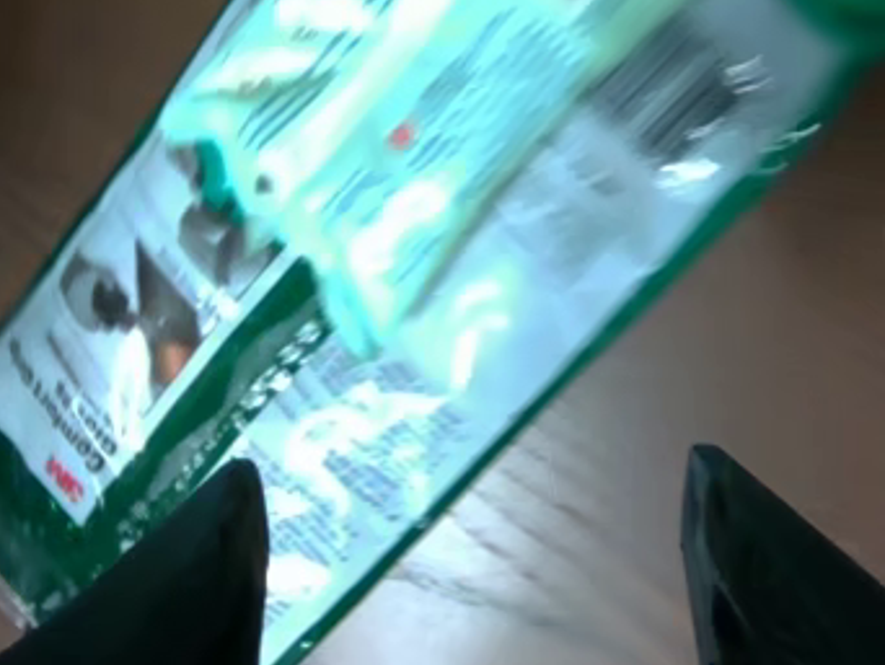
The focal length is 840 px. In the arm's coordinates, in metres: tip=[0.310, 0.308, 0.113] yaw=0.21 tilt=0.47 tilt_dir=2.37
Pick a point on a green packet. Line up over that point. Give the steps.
Green packet: pixel (555, 24)
Going straight down, the gripper lands at: (589, 345)
Error right in the picture ~ -0.004 m
Error up in the picture ~ 0.072 m
Picture right, in the arm's axes = (cos(yaw), sin(yaw)) = (cos(0.21), sin(0.21)) = (0.978, 0.208)
Picture up, in the arm's axes = (-sin(yaw), cos(yaw)) = (-0.208, 0.978)
Move = error right * picture right + error up * picture up = -0.004 * (0.978, 0.208) + 0.072 * (-0.208, 0.978) = (-0.019, 0.070) m
New position = tip + move = (0.310, 0.308) + (-0.019, 0.070) = (0.291, 0.378) m
Distance to move = sqrt((-0.019)**2 + 0.070**2) = 0.073 m
Lined up already (within 0.02 m)? 0.073 >= 0.02, so no
